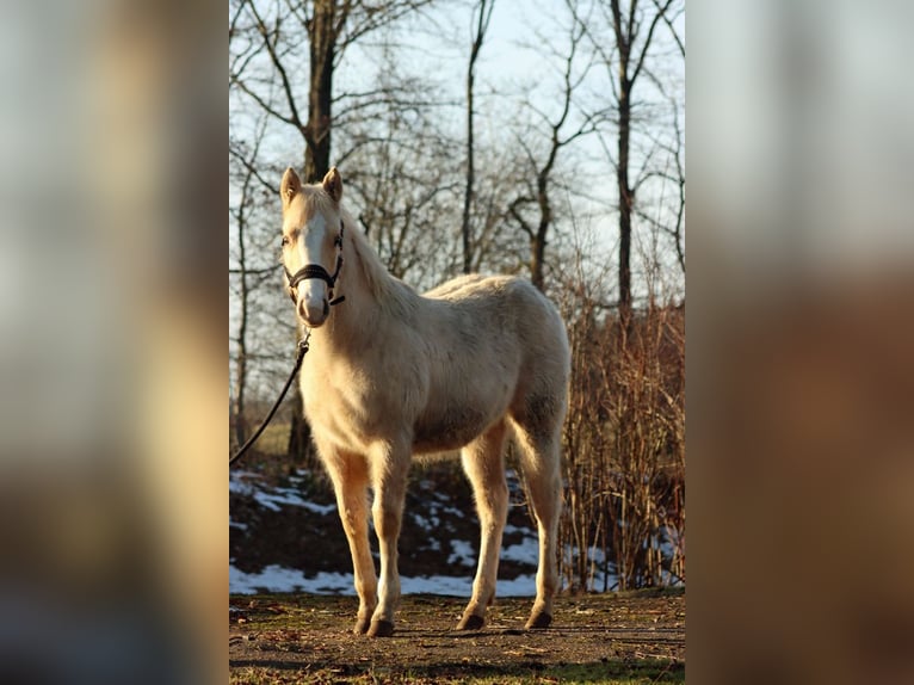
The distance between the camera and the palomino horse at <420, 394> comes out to 4.83 m.
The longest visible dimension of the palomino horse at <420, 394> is 1.57 m.
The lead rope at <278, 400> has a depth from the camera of 4.09 m.
